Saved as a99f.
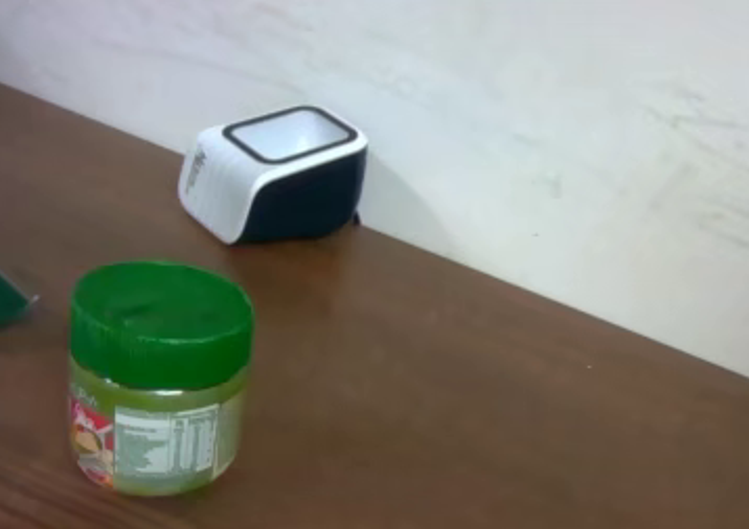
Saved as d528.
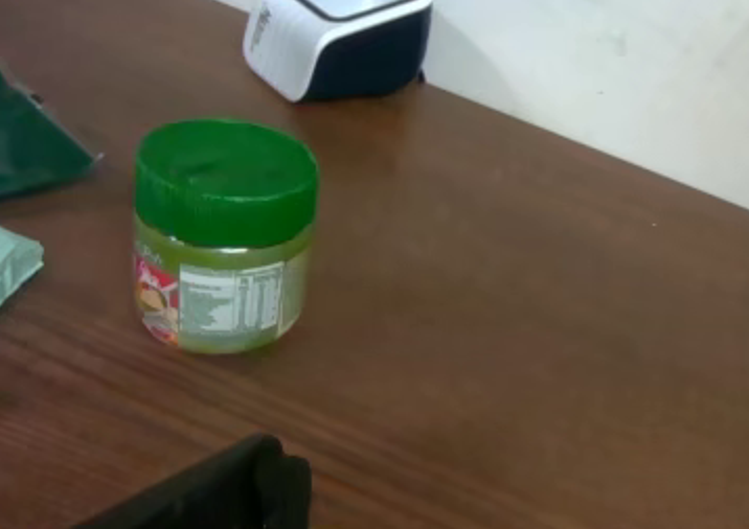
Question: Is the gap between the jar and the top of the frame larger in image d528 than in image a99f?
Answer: No

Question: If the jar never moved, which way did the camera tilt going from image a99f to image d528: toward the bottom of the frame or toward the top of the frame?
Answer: Toward the bottom of the frame

